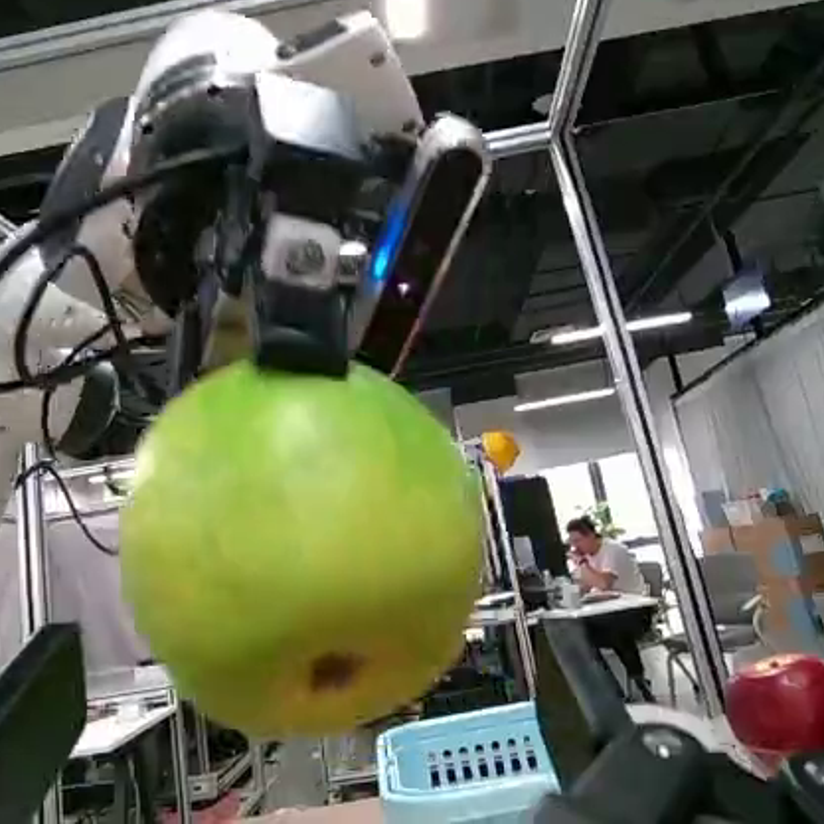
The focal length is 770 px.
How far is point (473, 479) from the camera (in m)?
0.21
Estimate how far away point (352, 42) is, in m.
0.29
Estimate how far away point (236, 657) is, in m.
0.17
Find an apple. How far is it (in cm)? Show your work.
Position in the image: (779, 700)
Endpoints: (783, 655), (783, 751)
Apparent size = 751 - 655 = 96 px
Actual size: about 6.0 cm
Depth = focal length * actual size / apparent size = 770 * 6.0 / 96 = 48.1 cm
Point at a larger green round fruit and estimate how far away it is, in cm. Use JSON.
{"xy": [301, 538], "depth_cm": 16.8}
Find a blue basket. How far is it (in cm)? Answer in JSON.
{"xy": [471, 765], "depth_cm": 84.9}
